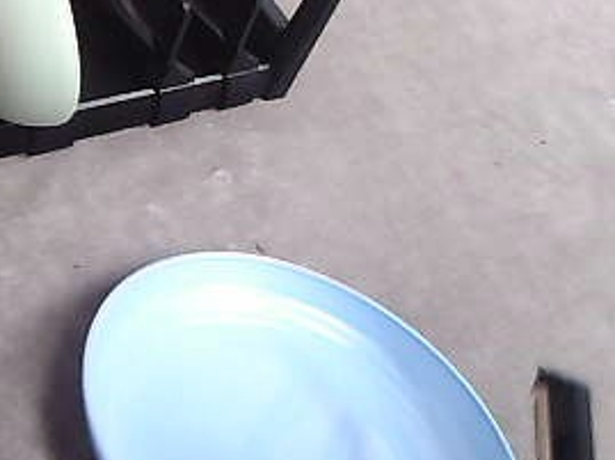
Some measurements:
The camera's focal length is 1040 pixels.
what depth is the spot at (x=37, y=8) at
Its depth is about 36.3 centimetres.

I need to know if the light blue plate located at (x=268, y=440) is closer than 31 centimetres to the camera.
no

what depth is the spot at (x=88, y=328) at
44.6 centimetres from the camera.

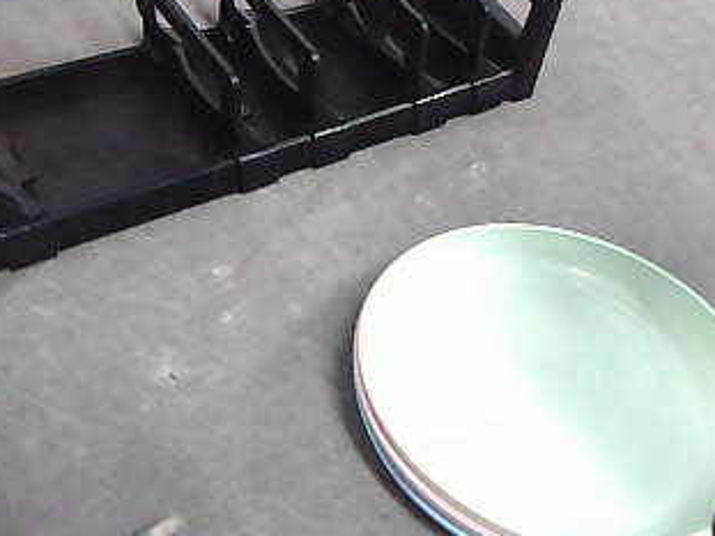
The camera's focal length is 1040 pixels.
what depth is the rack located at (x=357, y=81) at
Its depth is about 64.6 centimetres.

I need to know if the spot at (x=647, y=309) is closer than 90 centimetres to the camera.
yes

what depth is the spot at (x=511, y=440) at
49.7 centimetres from the camera.

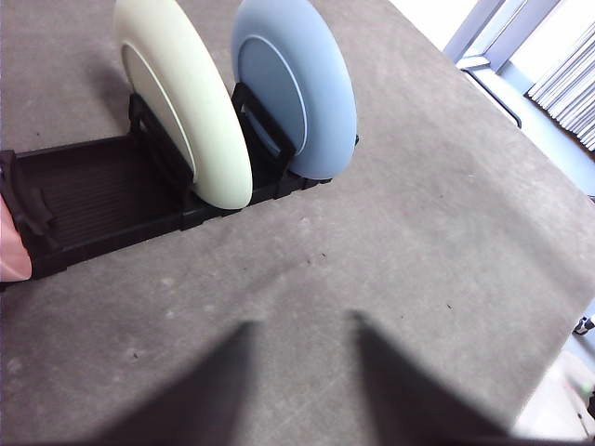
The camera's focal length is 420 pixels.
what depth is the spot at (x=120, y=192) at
Its depth is about 40.1 centimetres.

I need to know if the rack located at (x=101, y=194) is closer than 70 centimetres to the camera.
yes

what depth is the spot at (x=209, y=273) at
39.7 centimetres from the camera.

